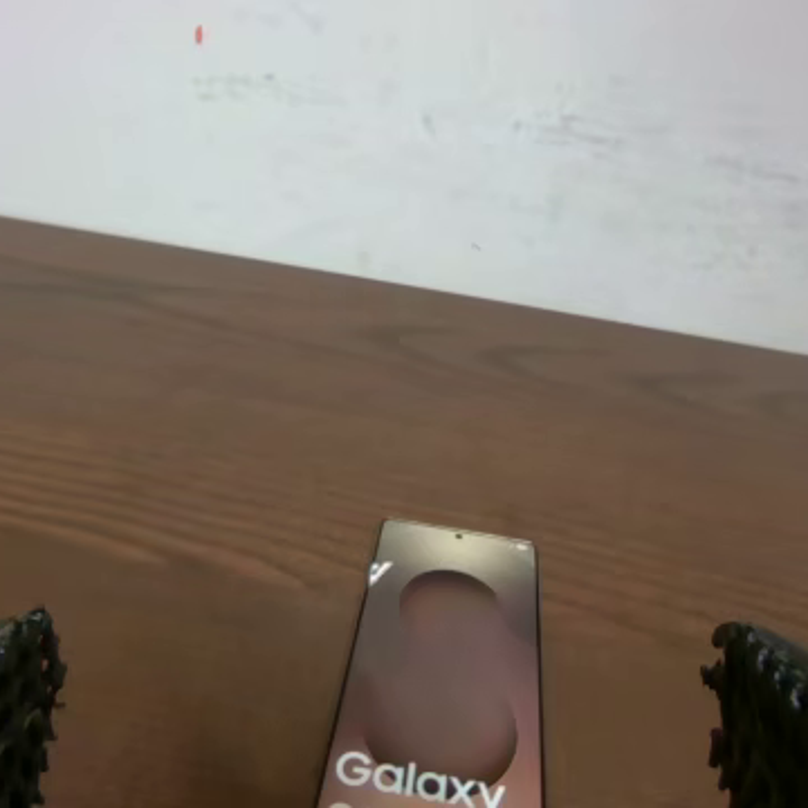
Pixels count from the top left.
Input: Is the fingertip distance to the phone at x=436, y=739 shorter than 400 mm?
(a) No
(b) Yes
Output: b
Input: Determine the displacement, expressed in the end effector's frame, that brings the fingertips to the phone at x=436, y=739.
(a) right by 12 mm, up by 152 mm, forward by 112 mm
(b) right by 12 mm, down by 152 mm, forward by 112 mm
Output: b
